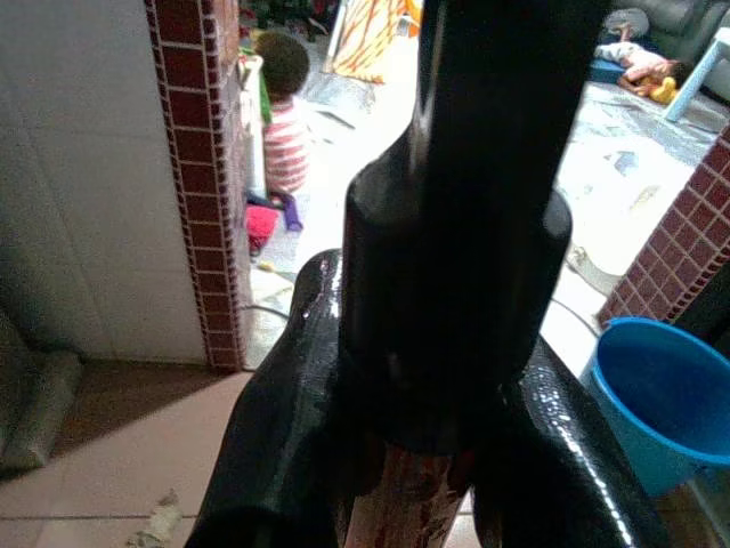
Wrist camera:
**Which is the far one, the point at (111, 453) or the point at (410, 497)?**
point at (111, 453)

**How much more distant from the viewpoint is the point at (230, 322) than the point at (444, 518)? [meters]**
0.777

**Check whether the distance from the camera to the point at (41, 120) is below 0.3 m. Yes or no?**
No.

